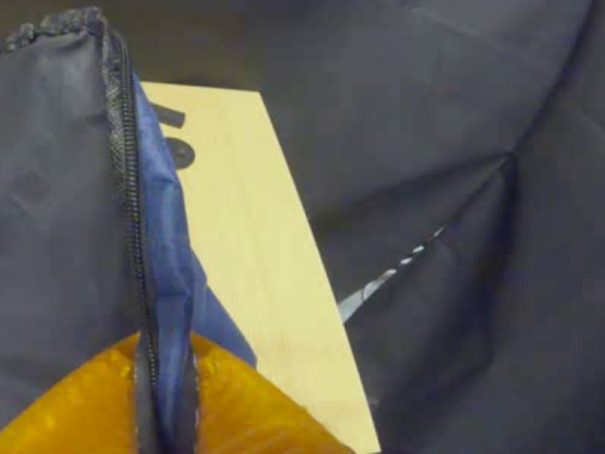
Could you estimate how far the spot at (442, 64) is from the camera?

0.656 m

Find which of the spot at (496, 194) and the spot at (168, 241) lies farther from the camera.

The spot at (496, 194)

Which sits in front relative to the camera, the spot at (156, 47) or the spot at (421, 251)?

The spot at (156, 47)

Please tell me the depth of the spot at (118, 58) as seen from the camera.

0.135 m

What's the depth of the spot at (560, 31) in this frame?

0.628 m

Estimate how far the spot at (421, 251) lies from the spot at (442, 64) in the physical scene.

0.450 m

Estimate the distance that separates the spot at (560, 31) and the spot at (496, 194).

0.321 m

